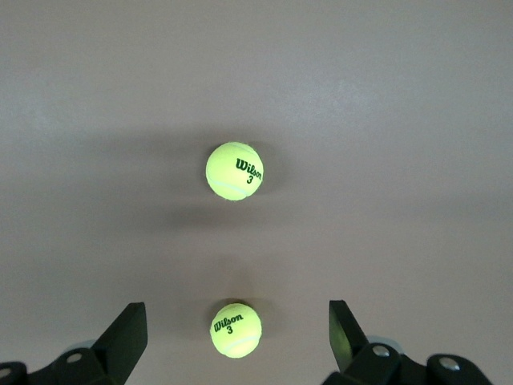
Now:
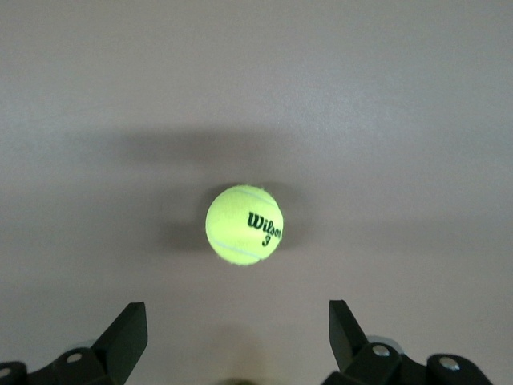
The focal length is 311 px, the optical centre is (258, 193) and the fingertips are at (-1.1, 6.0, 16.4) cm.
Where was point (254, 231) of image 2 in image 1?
[240, 172]
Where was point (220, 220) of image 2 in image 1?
[216, 164]
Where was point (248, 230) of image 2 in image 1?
[236, 171]
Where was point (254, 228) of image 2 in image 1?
[240, 169]
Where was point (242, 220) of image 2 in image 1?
[232, 164]
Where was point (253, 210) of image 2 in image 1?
[240, 157]
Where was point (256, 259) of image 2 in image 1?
[243, 195]
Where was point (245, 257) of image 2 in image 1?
[235, 193]
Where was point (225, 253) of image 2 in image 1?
[220, 189]
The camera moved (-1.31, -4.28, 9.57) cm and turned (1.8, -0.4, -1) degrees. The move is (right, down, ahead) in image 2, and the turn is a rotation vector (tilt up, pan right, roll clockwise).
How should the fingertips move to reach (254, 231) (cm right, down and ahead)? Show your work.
Match in image 1: (240, 172)
Lens distortion: small
With the camera's turn undone = (240, 172) rotated by (-1.8, 0.4, 1) degrees = (242, 182)
Disparity in y = 182 - 231 = -49 px
Pixels from centre = 182 - 193 = -11 px
Depth = (focal length · move down - pixels from centre · move ahead) / disparity = (311 · (-4.28) - (-11) · 9.57) / (-49) = (-1331.08 - (-105.27)) / (-49) = -1225.81 / (-49) = 25.0 cm
Right of the camera = (x - centre x) · depth / focal length = (254 - 258) · 25.0 / 311 = -0.3 cm
Down from the camera = (y - centre y) · depth / focal length = (231 - 193) · 25.0 / 311 = 3.1 cm
From the fingertips = (right, down, depth) - fingertips = (-0.3, 3.1, 25.0) - (-1.1, 6.0, 16.4) = (0.8, -2.9, 8.6) cm
If I closed now, would that point be between the fingertips? no
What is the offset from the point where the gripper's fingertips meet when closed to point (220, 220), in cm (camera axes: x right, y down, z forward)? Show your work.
Match in image 1: (216, 164)
Lens distortion: small
With the camera's turn undone = (216, 164) rotated by (-1.8, 0.4, 1) degrees = (219, 173)
Disparity in y = 173 - 220 = -47 px
Pixels from centre = 173 - 193 = -20 px
Depth = (focal length · move down - pixels from centre · move ahead) / disparity = (311 · (-4.28) - (-20) · 9.57) / (-47) = (-1331.08 - (-191.4)) / (-47) = -1139.68 / (-47) = 24.2 cm
Right of the camera = (x - centre x) · depth / focal length = (220 - 258) · 24.2 / 311 = -3.0 cm
Down from the camera = (y - centre y) · depth / focal length = (220 - 193) · 24.2 / 311 = 2.1 cm
From the fingertips = (right, down, depth) - fingertips = (-3.0, 2.1, 24.2) - (-1.1, 6.0, 16.4) = (-1.9, -3.9, 7.8) cm
If I closed now, would that point be between the fingertips? no
